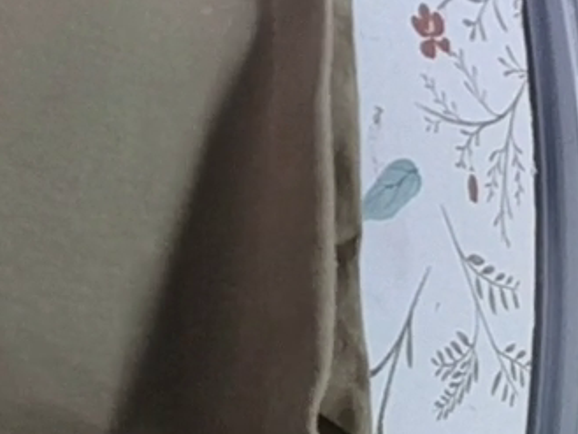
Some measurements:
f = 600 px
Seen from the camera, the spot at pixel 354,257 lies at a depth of 5.3 inches.
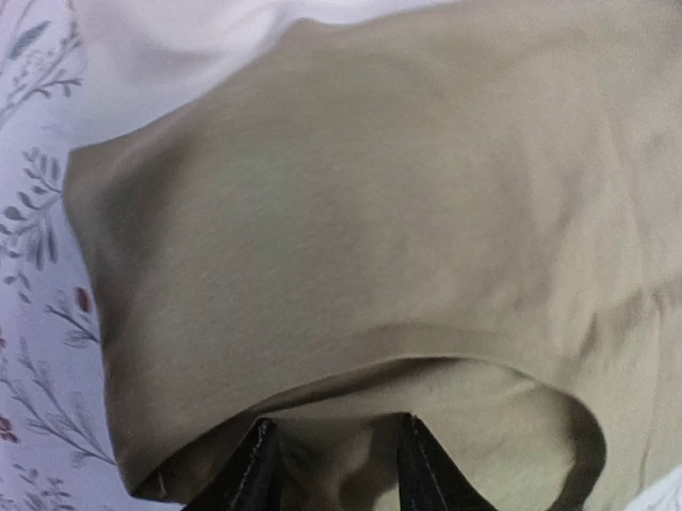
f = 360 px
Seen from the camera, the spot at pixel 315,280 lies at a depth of 3.5 inches.
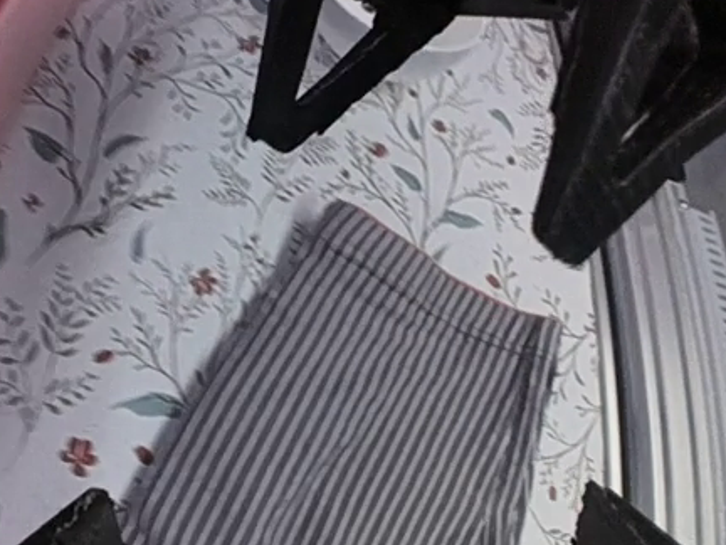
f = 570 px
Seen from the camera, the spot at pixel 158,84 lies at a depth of 12.7 inches.
